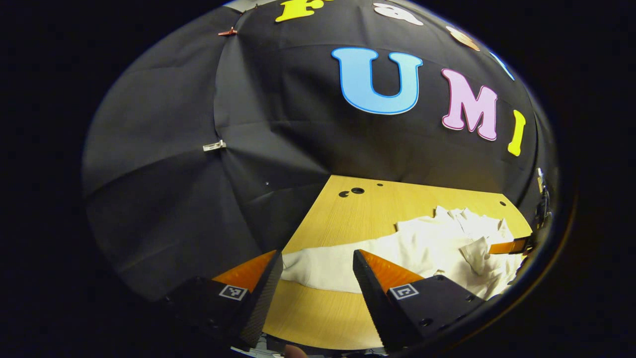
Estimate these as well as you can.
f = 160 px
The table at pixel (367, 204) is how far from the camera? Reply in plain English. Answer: Looks like 53.0 cm.
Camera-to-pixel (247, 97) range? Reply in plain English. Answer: That's 52.1 cm.
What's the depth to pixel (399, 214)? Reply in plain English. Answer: 45.8 cm or so.
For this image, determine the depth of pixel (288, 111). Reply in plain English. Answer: I'd estimate 57.7 cm.
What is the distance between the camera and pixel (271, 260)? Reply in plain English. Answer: Looks like 11.6 cm.
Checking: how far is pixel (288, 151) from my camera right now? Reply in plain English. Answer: Approximately 66.8 cm.
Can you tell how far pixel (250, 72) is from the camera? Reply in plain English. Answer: 47.3 cm.
